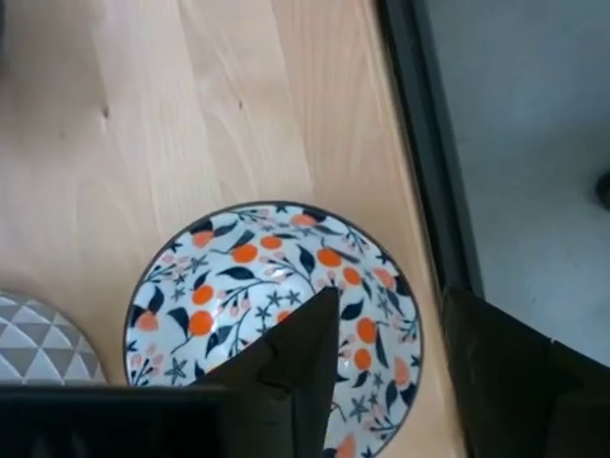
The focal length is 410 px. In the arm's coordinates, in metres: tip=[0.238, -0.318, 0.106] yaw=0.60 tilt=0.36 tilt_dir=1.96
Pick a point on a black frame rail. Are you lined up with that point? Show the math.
Black frame rail: at (432, 167)
Going straight down, the gripper lands at: (343, 268)
Gap right in the image ~ 0.049 m
Gap up in the image ~ 0.055 m
Image right, in the arm's axes = (cos(yaw), sin(yaw)) = (cos(0.60), sin(0.60)) = (0.825, 0.565)
Image up, in the arm's axes = (-sin(yaw), cos(yaw)) = (-0.565, 0.825)
Move = gap right * image right + gap up * image up = 0.049 * (0.825, 0.565) + 0.055 * (-0.565, 0.825) = (0.009, 0.073) m
Goal = tip + move = (0.238, -0.318) + (0.009, 0.073) = (0.247, -0.245) m
Length of the move = sqrt(0.009**2 + 0.073**2) = 0.074 m
Lined up (within 0.02 m)? 0.074 >= 0.02, so no
